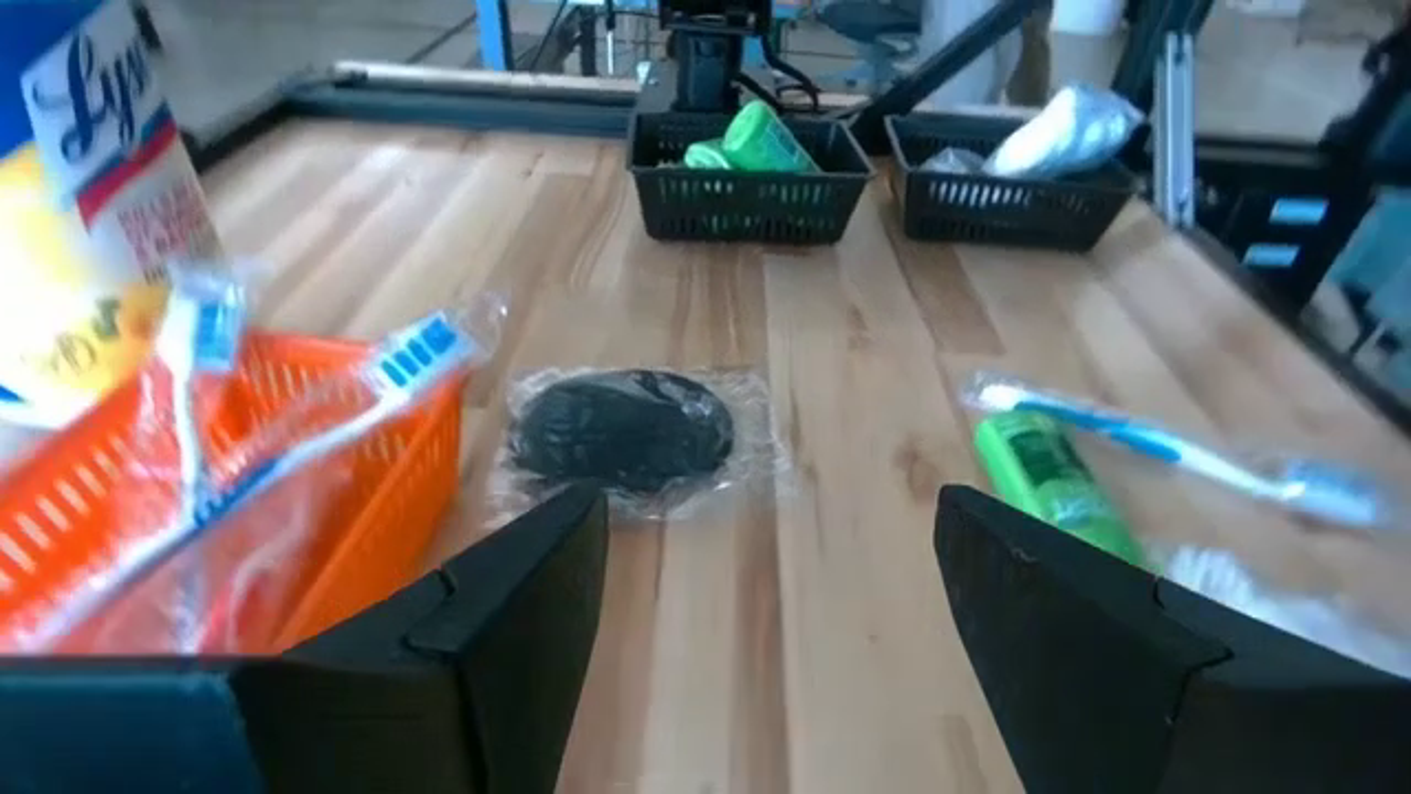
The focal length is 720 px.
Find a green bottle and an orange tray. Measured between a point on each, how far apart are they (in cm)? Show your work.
Green bottle: pixel (761, 146), depth ≈ 44.1 cm
Orange tray: pixel (76, 495), depth ≈ 22.3 cm
Difference in the image plane ≈ 29.8 cm
Depth difference = 44.1 − 22.3 = 21.8 cm
Total distance = √(difference in the image plane² + depth difference²) = √(29.8² + 21.8²) = 36.9 cm
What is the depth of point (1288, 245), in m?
0.655
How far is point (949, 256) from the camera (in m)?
0.481
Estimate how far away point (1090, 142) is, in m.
0.475
